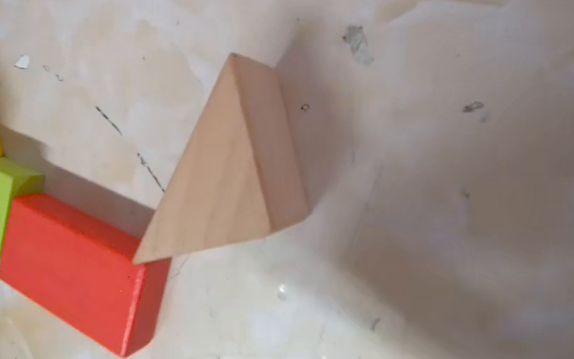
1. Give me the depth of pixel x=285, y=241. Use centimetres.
Its depth is about 14.0 centimetres.
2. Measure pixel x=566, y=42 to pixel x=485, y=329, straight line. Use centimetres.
It comes to 6.5 centimetres.
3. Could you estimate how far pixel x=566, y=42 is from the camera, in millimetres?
118 millimetres or so.
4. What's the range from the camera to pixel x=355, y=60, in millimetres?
I'd estimate 132 millimetres.
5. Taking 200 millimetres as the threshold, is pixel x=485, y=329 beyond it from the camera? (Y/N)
N
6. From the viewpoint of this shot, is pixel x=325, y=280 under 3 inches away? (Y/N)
N
